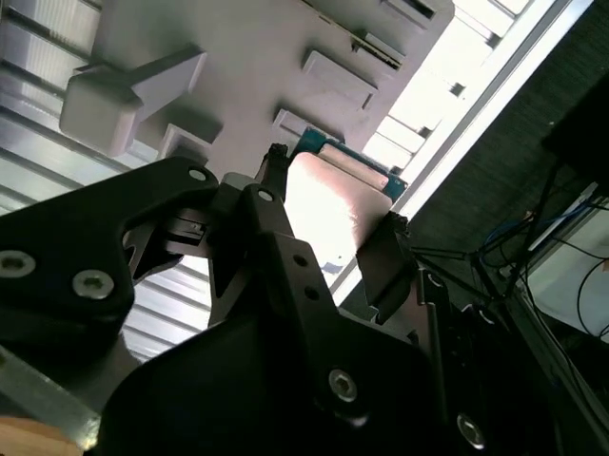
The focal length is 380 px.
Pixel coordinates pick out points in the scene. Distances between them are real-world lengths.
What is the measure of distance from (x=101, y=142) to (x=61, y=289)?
0.13 m

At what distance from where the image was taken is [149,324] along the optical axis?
44.0 centimetres

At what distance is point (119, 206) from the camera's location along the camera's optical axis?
8.2cm

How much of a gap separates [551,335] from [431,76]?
1.07 meters

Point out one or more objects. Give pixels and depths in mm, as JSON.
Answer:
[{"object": "cpu", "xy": [335, 203], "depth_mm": 147}]

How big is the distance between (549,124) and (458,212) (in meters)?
0.37

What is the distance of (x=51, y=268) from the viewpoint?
0.06m

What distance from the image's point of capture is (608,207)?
107.8 centimetres

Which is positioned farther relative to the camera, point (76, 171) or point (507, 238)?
point (507, 238)

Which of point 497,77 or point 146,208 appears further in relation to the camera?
point 497,77

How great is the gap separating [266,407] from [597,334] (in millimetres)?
1744

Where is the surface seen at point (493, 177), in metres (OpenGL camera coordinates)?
(0.618, 0.159, -1.218)

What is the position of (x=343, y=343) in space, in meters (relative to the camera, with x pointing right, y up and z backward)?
(0.007, -0.022, -0.070)

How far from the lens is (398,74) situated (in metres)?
0.28

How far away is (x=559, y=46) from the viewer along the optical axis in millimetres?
1005

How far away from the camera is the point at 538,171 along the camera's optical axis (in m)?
1.20

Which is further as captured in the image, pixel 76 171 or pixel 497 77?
pixel 76 171

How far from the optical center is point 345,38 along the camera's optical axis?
0.886 ft
